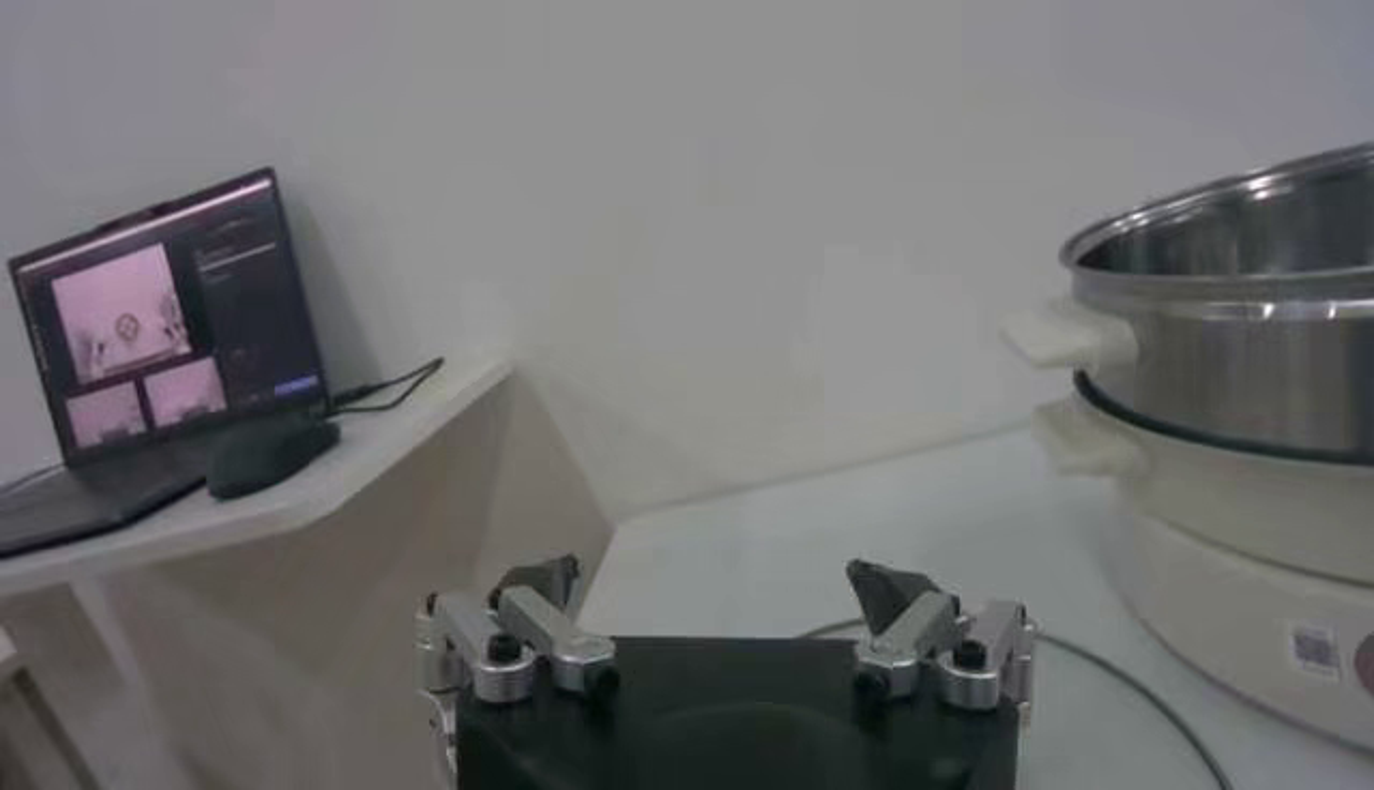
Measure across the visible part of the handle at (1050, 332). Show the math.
True span ≈ 6.5 cm
Opposite edges: (1003, 330), (1134, 336)
Apparent span = √((1134 - 1003)² + (336 - 330)²) = 131 px
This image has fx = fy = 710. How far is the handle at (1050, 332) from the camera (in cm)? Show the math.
Depth = focal length · true span / apparent span = 710 · 6.5 / 131 = 35.2 cm
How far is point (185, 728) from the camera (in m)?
0.98
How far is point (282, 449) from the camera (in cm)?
50.9
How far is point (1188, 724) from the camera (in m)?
0.35
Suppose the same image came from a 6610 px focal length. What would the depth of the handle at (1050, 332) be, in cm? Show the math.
Depth = focal length · true span / apparent span = 6610 · 6.5 / 131 = 328.0 cm
